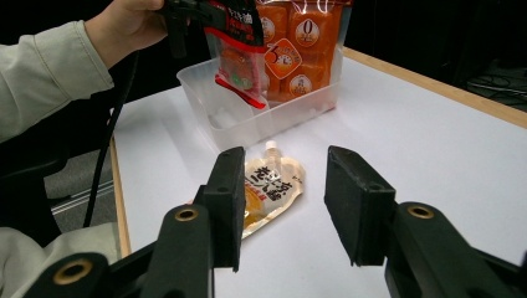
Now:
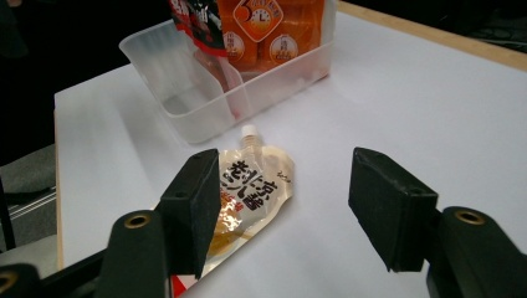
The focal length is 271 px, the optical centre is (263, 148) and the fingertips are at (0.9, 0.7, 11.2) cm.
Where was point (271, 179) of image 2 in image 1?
[288, 181]
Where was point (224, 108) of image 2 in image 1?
[253, 127]
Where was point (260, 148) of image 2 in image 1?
[279, 158]
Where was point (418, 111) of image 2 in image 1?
[403, 139]
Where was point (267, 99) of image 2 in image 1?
[286, 123]
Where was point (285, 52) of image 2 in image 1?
[301, 88]
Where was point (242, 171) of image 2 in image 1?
[266, 174]
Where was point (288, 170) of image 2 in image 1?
[301, 175]
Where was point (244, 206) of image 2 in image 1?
[267, 197]
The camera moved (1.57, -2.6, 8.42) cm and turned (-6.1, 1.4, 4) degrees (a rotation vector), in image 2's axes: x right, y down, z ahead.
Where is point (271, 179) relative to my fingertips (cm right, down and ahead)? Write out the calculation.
Match in image 1: (288, 181)
Lens distortion: small
With the camera's turn undone = (288, 181) rotated by (6.1, -1.4, -4) degrees = (282, 150)
Shift in y = 150 − 179 = -29 px
Pixels from centre = 150 − 148 = 2 px
Depth = (focal length × move down − pixels from centre × move ahead) ÷ shift = (271 × (-2.6) − 2 × 8.42) ÷ (-29) = (-704.6 − 16.84) ÷ (-29) = -721.44 ÷ (-29) = 24.9 cm
Right of the camera = (x − centre x) × depth ÷ focal length = (271 − 263) × 24.9 ÷ 271 = 0.7 cm
Down from the camera = (y − centre y) × depth ÷ focal length = (179 − 148) × 24.9 ÷ 271 = 2.8 cm
From the fingertips = (right, down, depth) − fingertips = (0.7, 2.8, 24.9) − (0.9, 0.7, 11.2) = (-0.2, 2.1, 13.7) cm
Would the fingertips close on that exact spot? no
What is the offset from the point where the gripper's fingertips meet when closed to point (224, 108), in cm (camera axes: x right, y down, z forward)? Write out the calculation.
Match in image 1: (253, 127)
Lens distortion: small
With the camera's turn undone = (253, 127) rotated by (6.1, -1.4, -4) degrees = (244, 99)
Shift in x = 244 − 224 = 20 px
Pixels from centre = 244 − 263 = -19 px
Depth = (focal length × move right − pixels from centre × move ahead) ÷ shift = (271 × 1.57 − (-19) × 8.42) ÷ 20 = (425.47 − (-159.98)) ÷ 20 = 585.45 ÷ 20 = 29.3 cm
Right of the camera = (x − centre x) × depth ÷ focal length = (224 − 263) × 29.3 ÷ 271 = -4.2 cm
Down from the camera = (y − centre y) × depth ÷ focal length = (108 − 148) × 29.3 ÷ 271 = -4.3 cm
From the fingertips = (right, down, depth) − fingertips = (-4.2, -4.3, 29.3) − (0.9, 0.7, 11.2) = (-5.1, -5.0, 18.1) cm
Would the fingertips close on that exact spot? no
